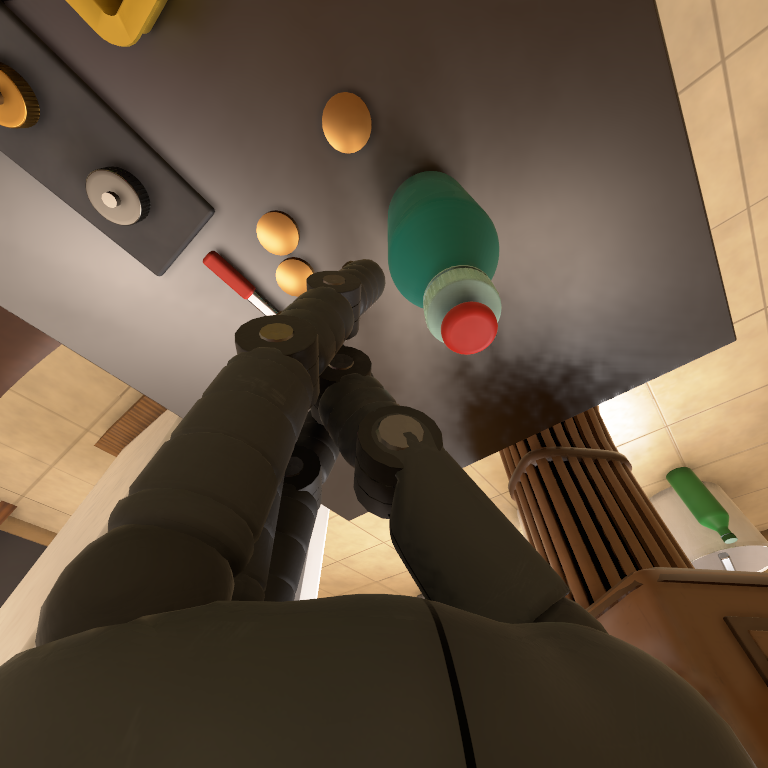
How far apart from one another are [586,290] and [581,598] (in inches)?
21.03

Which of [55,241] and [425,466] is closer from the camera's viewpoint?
[425,466]

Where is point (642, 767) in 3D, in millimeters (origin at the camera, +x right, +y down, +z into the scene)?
(22, 32, 30)

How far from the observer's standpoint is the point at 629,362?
43.6 centimetres

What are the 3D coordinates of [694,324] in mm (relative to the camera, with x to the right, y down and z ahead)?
(355, -68, 403)

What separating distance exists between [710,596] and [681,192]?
45.2 centimetres

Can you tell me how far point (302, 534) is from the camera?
9.3cm

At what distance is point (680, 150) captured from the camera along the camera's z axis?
30.0 centimetres

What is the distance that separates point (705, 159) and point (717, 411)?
43.65 inches

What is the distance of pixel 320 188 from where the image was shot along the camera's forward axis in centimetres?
32.0

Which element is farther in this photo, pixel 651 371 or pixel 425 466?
pixel 651 371

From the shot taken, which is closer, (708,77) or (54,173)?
(54,173)

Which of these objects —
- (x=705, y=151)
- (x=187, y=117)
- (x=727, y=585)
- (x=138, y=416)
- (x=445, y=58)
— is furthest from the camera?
(x=138, y=416)

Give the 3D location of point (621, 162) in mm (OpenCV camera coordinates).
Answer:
(206, -192, 306)

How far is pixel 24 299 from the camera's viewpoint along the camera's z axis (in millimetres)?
389

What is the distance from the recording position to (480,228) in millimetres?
210

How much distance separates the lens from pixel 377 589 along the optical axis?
2.732 meters

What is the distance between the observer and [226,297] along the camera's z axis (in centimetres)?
38.6

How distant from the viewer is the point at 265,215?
1.074 ft

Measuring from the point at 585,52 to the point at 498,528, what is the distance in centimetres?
36.1

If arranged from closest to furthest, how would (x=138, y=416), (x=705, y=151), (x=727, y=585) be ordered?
(x=727, y=585)
(x=705, y=151)
(x=138, y=416)

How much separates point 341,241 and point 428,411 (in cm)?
25.1

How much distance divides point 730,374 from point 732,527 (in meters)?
0.790
